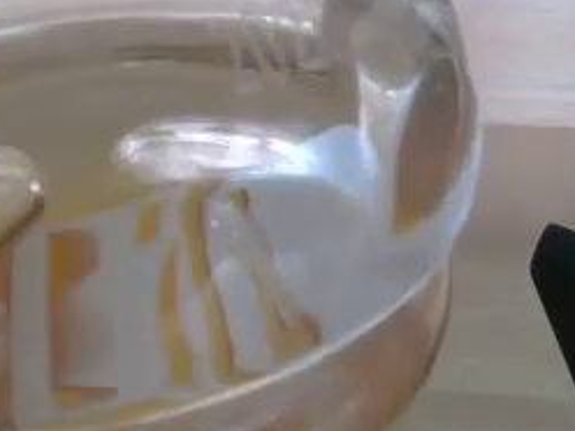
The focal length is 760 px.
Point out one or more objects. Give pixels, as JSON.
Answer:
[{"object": "bottle", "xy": [52, 286]}]

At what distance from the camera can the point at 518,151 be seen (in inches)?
16.85

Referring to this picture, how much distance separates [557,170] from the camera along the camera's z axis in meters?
0.413

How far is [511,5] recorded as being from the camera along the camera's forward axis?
16.26 inches

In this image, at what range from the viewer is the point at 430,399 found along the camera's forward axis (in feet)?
0.895

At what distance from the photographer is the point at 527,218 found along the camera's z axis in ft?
1.232

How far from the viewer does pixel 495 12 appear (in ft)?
1.364

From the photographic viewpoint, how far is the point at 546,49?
1.397 feet

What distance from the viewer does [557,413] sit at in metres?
0.270
